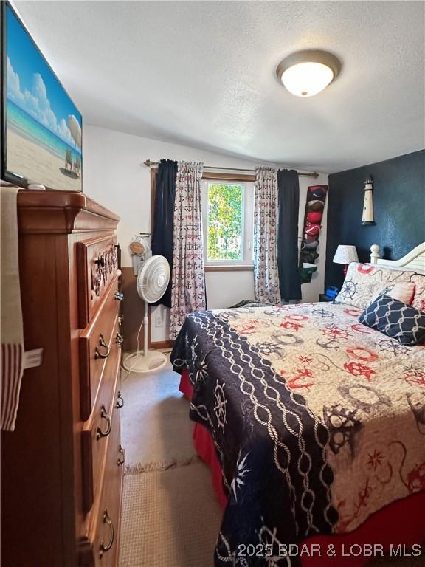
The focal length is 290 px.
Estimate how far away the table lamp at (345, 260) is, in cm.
335.5
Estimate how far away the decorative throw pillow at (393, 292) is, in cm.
233.4
